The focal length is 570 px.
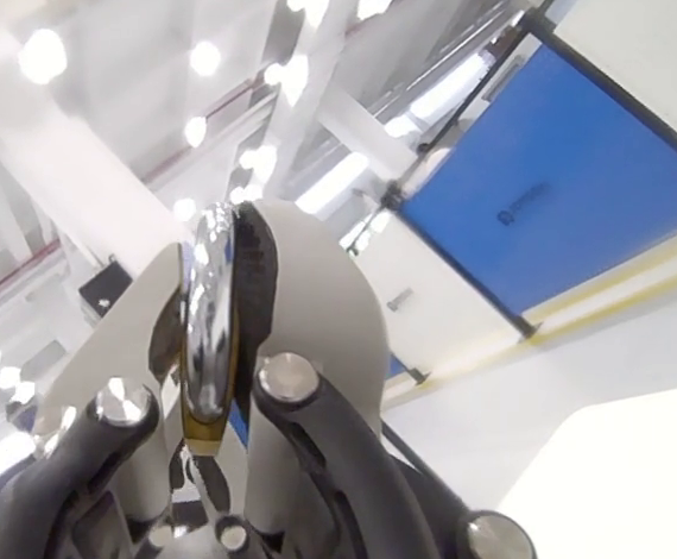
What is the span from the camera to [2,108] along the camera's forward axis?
2.957m

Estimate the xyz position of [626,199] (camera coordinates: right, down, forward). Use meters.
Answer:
(1.208, -0.342, 2.672)

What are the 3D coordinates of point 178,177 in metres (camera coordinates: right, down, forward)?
(-1.705, -1.067, 5.845)

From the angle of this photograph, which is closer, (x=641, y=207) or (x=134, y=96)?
(x=641, y=207)

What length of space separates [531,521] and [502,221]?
262.9cm

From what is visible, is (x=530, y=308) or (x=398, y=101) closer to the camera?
(x=530, y=308)

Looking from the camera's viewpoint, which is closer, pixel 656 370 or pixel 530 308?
pixel 656 370

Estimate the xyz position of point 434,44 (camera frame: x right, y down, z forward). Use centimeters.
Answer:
(115.4, -290.2, 728.9)

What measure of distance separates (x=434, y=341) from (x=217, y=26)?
10.410ft

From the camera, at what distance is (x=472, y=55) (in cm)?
717.7

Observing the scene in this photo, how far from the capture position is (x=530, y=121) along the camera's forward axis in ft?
8.763

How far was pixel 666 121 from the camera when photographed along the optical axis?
236.3cm

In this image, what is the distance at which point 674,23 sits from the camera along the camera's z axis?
2.096 meters

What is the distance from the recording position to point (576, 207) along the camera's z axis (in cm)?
283.2

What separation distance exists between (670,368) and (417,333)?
205.1 centimetres

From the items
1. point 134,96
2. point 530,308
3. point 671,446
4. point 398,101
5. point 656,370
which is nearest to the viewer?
point 671,446

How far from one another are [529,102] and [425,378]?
87.17 inches

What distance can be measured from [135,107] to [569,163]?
3.555 m

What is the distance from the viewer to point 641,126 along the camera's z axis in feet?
7.937

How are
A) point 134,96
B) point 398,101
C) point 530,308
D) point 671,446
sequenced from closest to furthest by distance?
1. point 671,446
2. point 530,308
3. point 134,96
4. point 398,101

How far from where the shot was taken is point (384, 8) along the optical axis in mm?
6173

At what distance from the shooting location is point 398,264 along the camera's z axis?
370.0 centimetres

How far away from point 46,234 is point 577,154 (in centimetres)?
459.1
